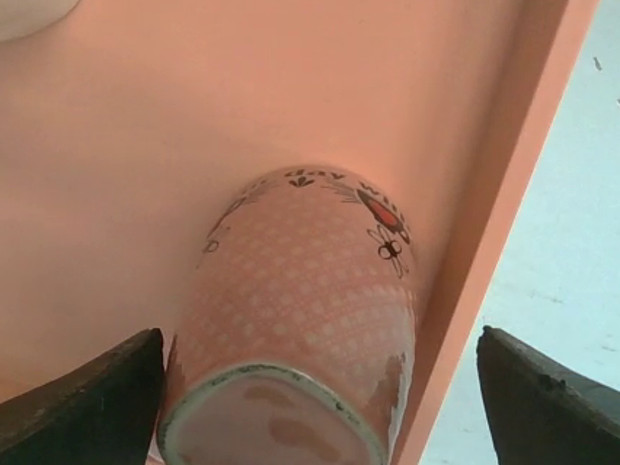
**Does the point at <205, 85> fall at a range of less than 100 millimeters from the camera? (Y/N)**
N

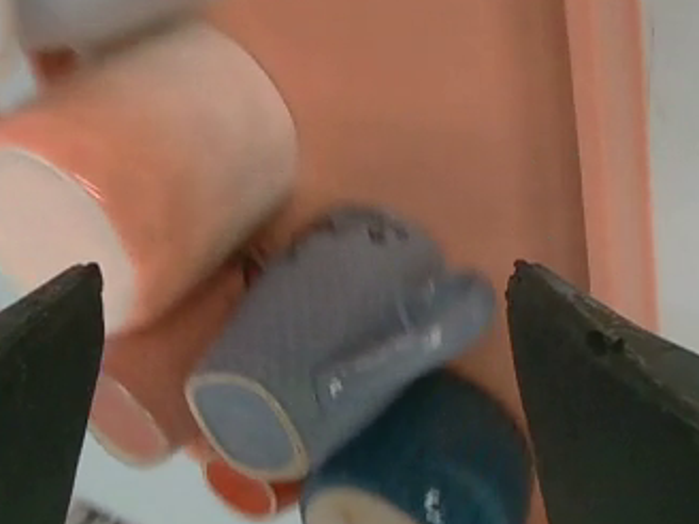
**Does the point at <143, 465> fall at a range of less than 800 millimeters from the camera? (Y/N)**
Y

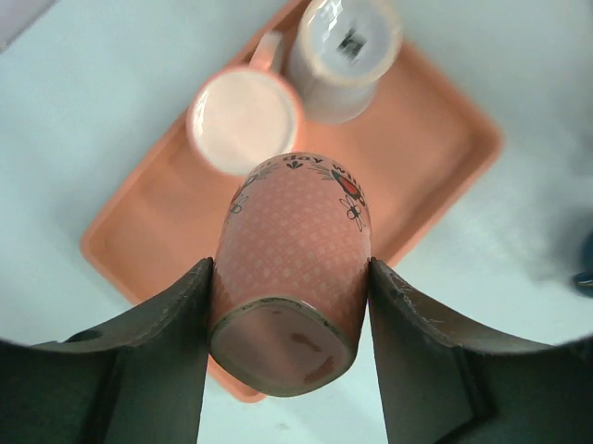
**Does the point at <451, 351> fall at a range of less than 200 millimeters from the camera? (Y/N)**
Y

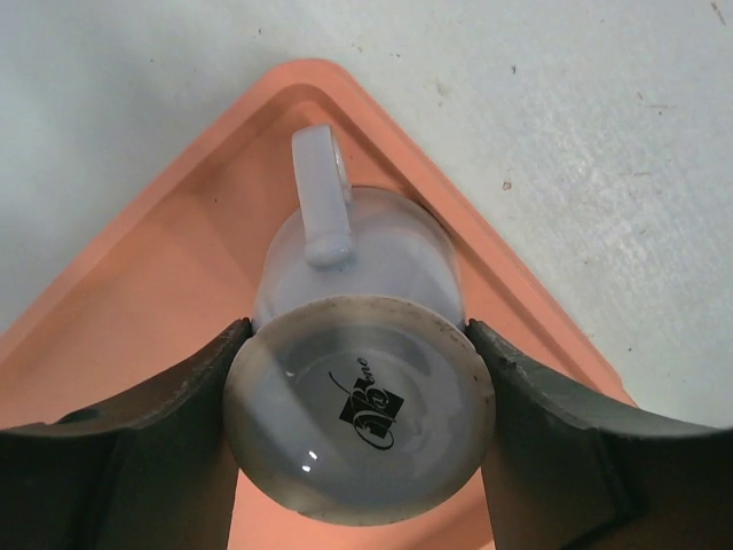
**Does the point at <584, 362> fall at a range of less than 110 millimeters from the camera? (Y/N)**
N

